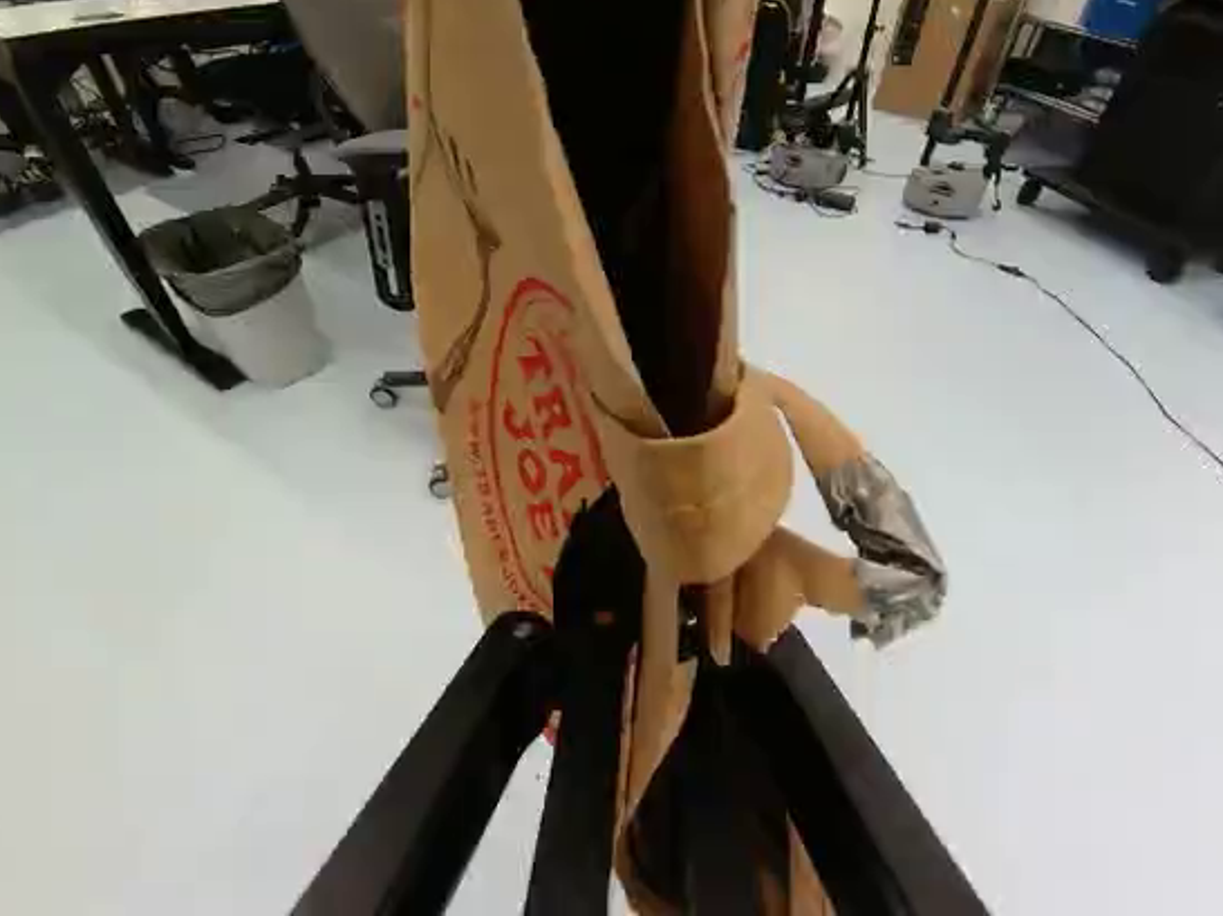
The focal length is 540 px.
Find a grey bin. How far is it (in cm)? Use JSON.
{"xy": [258, 301], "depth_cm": 126.8}
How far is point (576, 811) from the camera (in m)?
0.088
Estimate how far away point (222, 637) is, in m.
0.980
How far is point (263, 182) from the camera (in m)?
2.608
